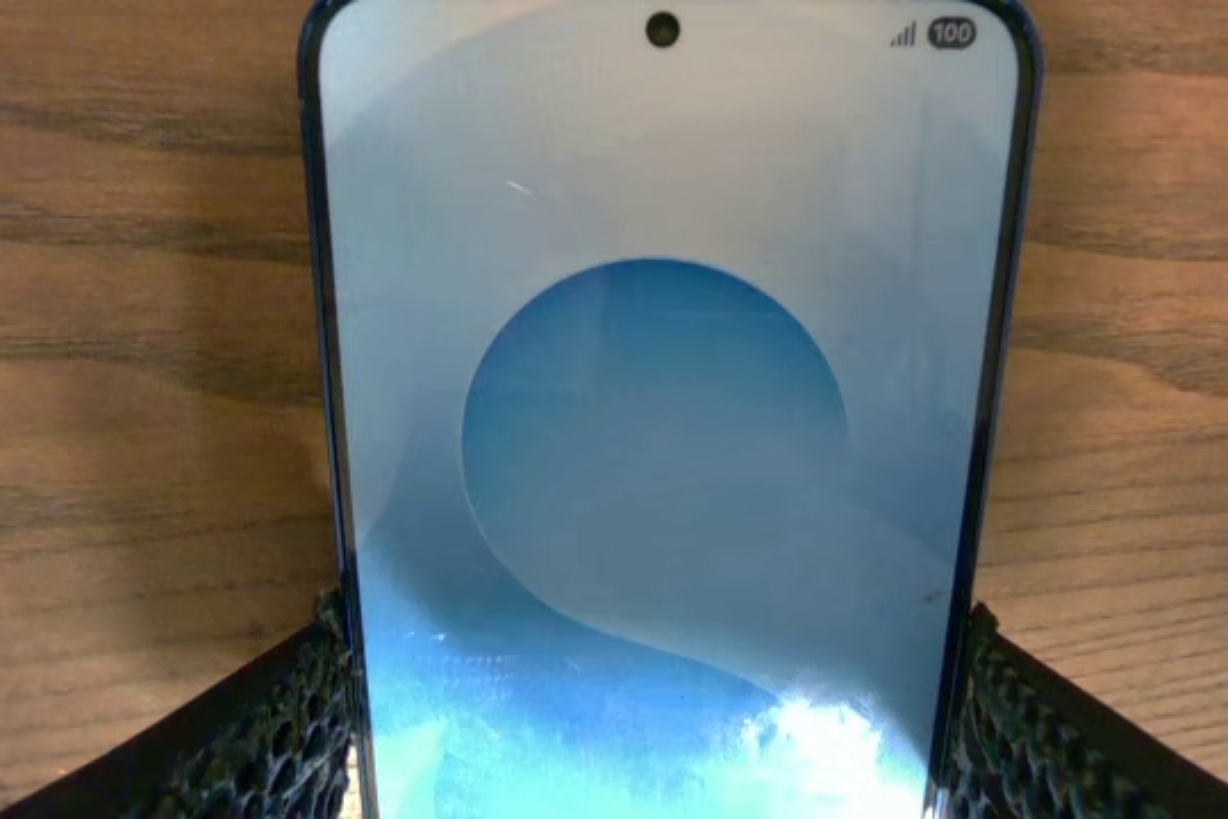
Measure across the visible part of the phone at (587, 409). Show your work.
Actual size: about 7.5 cm
Endpoints: (328, 409), (992, 409)
Apparent size = 992 - 328 = 664 px
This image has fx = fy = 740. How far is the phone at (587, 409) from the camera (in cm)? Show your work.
Depth = focal length * actual size / apparent size = 740 * 7.5 / 664 = 8.4 cm
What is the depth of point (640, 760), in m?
0.092
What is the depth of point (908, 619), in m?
0.091
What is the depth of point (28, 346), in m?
0.082
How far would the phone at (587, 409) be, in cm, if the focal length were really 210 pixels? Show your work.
Depth = focal length * actual size / apparent size = 210 * 7.5 / 664 = 2.4 cm
